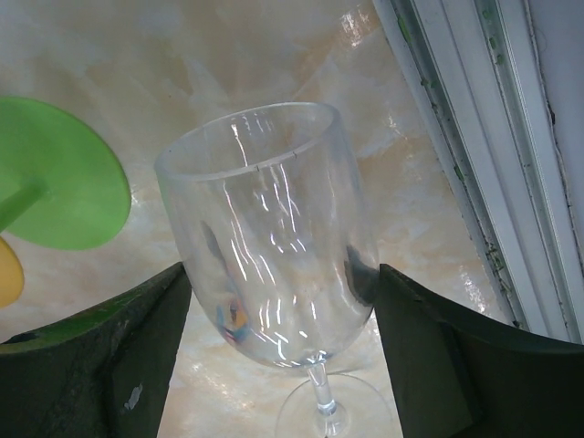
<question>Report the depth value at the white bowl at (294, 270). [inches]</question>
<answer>I don't see the white bowl anywhere in the frame.</answer>
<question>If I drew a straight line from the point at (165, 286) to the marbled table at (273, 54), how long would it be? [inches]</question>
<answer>Close to 3.6 inches.</answer>
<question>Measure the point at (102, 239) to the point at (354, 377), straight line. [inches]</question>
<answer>Close to 6.9 inches.</answer>
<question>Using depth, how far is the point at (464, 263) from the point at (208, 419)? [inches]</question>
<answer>I'd say 8.4 inches.</answer>
